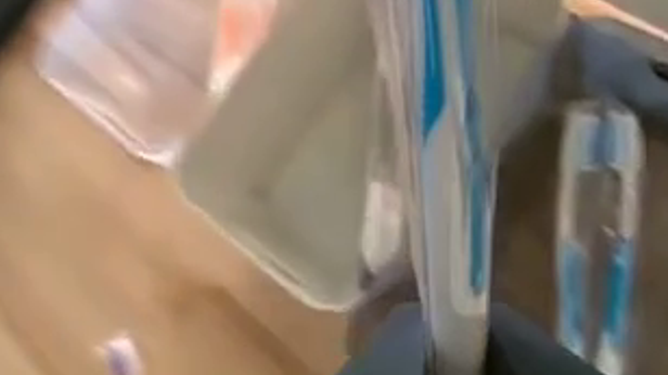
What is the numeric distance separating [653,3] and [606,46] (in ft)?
0.310

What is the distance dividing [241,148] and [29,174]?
22.1 cm

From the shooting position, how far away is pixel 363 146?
1.395ft

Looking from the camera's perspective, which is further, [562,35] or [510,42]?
[510,42]

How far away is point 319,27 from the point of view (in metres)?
0.398

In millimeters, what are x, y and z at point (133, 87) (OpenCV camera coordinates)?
(-142, -71, 525)

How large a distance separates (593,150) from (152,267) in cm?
28.6

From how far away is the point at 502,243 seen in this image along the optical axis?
375mm

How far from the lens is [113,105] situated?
528mm

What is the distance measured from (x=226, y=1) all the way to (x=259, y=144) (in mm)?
147

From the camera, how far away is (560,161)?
35.4 centimetres

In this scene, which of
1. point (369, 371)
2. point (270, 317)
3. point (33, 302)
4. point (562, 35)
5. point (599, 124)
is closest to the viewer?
point (369, 371)

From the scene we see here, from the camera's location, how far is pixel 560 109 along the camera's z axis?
0.348 metres

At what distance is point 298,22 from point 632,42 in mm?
173

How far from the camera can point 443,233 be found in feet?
0.289

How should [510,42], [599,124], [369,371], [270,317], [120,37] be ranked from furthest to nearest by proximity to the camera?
[120,37]
[270,317]
[510,42]
[599,124]
[369,371]

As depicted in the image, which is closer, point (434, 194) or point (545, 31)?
point (434, 194)

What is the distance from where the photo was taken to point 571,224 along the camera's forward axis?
33.7 centimetres

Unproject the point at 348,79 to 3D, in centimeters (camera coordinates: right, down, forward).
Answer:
(1.0, -6.6, 43.4)

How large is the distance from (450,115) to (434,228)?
0.014 meters

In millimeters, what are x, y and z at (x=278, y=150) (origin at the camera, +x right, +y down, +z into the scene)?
(-32, -22, 427)

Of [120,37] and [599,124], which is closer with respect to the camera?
[599,124]

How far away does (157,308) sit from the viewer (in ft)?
1.504
